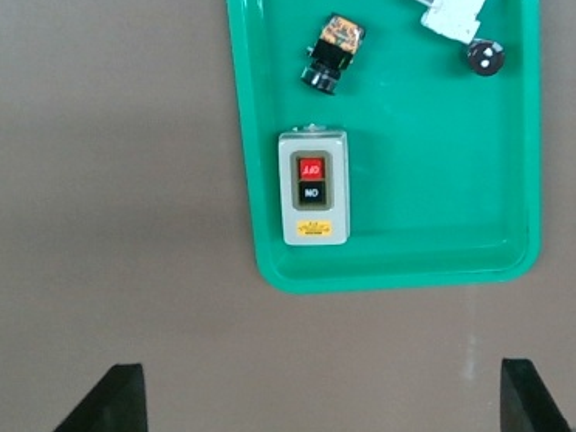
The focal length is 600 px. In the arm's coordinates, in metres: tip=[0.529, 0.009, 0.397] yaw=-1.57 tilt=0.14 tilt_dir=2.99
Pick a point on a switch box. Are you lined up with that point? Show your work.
Switch box: pixel (313, 154)
Spot straight below the gripper: (362, 115)
Error right in the image ≈ -0.041 m
Error up in the image ≈ -0.023 m
Image right, in the arm's axes = (cos(yaw), sin(yaw)) = (cos(-1.57), sin(-1.57)) = (0.001, -1.000)
Image up, in the arm's axes = (-sin(yaw), cos(yaw)) = (1.000, 0.001)
Move = error right × image right + error up × image up = -0.041 × (0.001, -1.000) + (-0.023) × (1.000, 0.001) = (-0.023, 0.041) m
Target = tip + move = (0.529, 0.009) + (-0.023, 0.041) = (0.506, 0.050) m
Length of the move = √((-0.023)² + 0.041²) = 0.047 m
Lined up (within 0.02 m)? 0.047 ≥ 0.02, so no
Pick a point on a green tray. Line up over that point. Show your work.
Green tray: pixel (443, 138)
Spot straight below the gripper: (362, 115)
Error right in the image ≈ 0.075 m
Error up in the image ≈ -0.023 m
Image right, in the arm's axes = (cos(yaw), sin(yaw)) = (cos(-1.57), sin(-1.57)) = (0.001, -1.000)
Image up, in the arm's axes = (-sin(yaw), cos(yaw)) = (1.000, 0.001)
Move = error right × image right + error up × image up = 0.075 × (0.001, -1.000) + (-0.023) × (1.000, 0.001) = (-0.023, -0.075) m
Target = tip + move = (0.529, 0.009) + (-0.023, -0.075) = (0.506, -0.066) m
Length of the move = √((-0.023)² + (-0.075)²) = 0.078 m
Already lined up (within 0.02 m)? 0.078 ≥ 0.02, so no
